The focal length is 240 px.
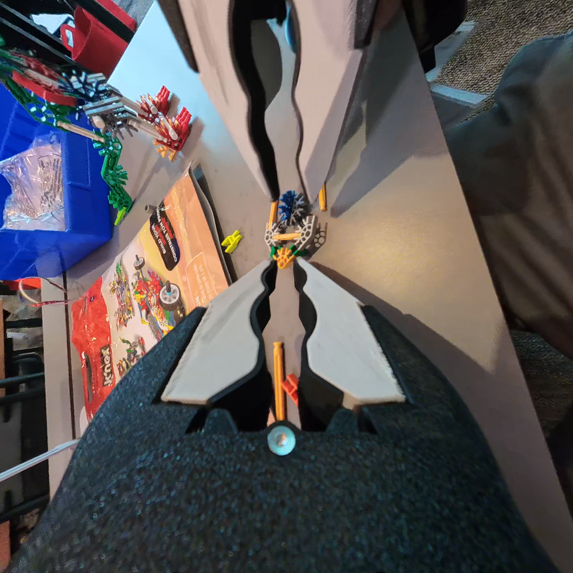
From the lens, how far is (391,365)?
0.072 meters

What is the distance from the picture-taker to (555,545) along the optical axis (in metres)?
0.096

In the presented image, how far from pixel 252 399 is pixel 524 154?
249 millimetres

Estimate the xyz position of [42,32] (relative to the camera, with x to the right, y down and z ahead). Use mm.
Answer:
(-1957, -2036, 1931)

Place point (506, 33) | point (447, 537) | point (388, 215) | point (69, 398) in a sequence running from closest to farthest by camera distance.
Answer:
1. point (447, 537)
2. point (388, 215)
3. point (69, 398)
4. point (506, 33)

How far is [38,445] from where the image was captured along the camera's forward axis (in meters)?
1.031

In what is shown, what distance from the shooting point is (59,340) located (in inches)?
18.11

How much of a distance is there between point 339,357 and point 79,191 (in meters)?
0.377

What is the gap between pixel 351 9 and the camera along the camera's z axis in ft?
0.247

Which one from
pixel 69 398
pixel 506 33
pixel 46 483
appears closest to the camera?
pixel 69 398

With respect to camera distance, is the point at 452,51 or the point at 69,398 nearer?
the point at 452,51

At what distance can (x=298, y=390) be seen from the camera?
0.157m

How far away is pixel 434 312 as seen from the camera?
4.74 inches

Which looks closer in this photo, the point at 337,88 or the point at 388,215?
the point at 337,88

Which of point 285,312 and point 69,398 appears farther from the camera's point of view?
point 69,398

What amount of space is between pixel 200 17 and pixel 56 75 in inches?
7.82

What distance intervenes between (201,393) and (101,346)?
361 mm

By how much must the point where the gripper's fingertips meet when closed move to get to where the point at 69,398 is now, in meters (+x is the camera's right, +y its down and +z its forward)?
(-0.385, 0.214, 0.274)

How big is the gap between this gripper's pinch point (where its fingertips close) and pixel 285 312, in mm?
39

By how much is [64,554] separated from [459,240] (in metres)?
0.155

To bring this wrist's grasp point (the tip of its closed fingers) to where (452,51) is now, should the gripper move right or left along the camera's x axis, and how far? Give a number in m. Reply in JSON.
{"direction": "right", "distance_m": 0.264}

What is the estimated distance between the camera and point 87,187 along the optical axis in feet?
0.990

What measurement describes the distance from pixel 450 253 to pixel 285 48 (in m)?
0.184

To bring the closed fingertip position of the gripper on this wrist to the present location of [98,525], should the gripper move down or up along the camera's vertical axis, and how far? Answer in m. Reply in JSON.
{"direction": "down", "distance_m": 0.056}

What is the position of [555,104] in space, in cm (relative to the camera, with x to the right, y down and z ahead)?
(18.7, -12.6, 16.7)

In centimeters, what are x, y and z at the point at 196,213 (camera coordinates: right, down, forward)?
(-7.8, -6.3, 20.7)

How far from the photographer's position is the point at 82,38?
6.102 ft
